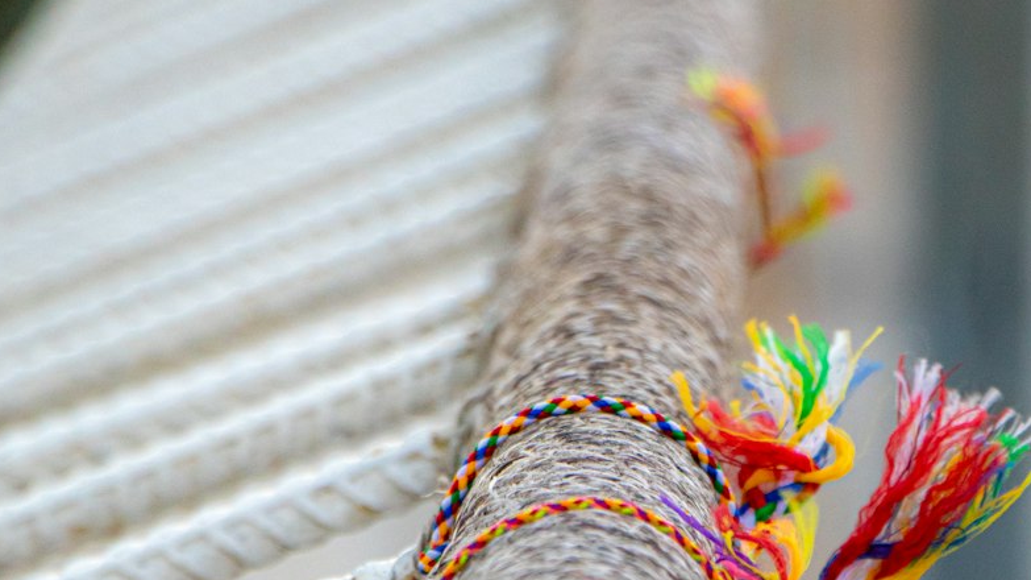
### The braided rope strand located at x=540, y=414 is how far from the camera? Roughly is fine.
25 in.

